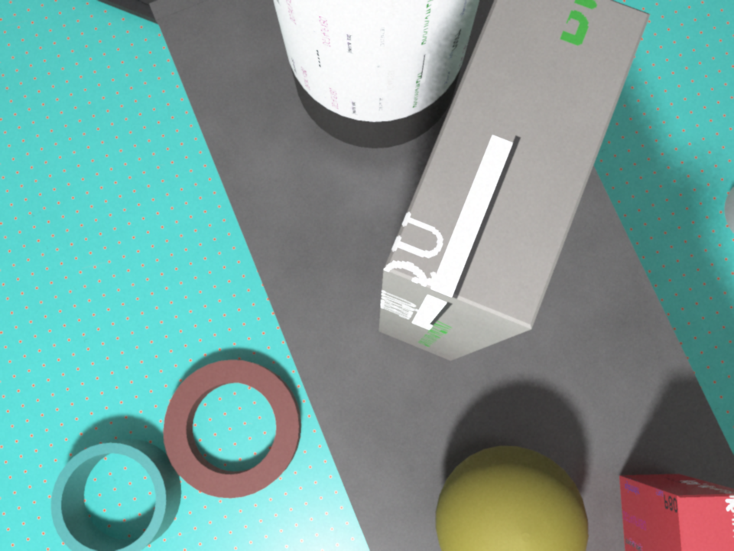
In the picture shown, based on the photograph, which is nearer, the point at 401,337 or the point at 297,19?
the point at 297,19

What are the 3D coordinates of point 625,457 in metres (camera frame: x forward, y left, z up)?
(0.367, -0.128, -0.090)

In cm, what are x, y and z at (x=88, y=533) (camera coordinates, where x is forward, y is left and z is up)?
(61.6, 23.1, -21.4)

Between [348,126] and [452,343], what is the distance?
0.438ft

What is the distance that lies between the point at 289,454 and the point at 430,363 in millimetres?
285

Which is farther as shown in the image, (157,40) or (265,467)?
(157,40)

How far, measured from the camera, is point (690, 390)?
372mm

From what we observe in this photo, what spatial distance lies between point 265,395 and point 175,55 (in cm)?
31.7

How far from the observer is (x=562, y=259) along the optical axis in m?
0.382

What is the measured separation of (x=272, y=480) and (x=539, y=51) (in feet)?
1.637

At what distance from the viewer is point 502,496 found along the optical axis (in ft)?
0.999

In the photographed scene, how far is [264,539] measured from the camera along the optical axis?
0.634m

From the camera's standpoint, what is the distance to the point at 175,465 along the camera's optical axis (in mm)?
620

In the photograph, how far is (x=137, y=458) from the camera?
0.598 m

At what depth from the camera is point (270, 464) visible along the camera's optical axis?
620 millimetres

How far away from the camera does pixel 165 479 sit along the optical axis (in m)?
0.602

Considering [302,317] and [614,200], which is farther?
[614,200]

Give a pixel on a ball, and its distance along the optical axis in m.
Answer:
[511, 504], 0.302 m
